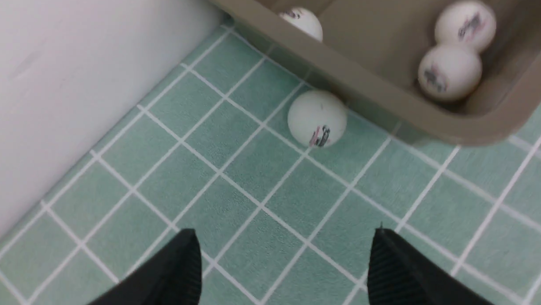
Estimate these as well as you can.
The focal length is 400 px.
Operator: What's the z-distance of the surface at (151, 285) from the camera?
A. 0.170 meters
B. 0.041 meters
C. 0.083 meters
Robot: C.
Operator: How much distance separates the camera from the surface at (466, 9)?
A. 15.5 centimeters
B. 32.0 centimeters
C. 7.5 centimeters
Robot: B.
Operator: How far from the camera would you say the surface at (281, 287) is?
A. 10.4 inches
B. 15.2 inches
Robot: A.
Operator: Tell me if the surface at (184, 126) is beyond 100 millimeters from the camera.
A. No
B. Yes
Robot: B.
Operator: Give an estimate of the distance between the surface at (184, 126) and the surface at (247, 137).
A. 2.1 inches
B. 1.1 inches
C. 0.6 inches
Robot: A.
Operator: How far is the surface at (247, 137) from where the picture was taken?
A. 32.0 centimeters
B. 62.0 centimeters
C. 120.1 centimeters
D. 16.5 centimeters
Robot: A.
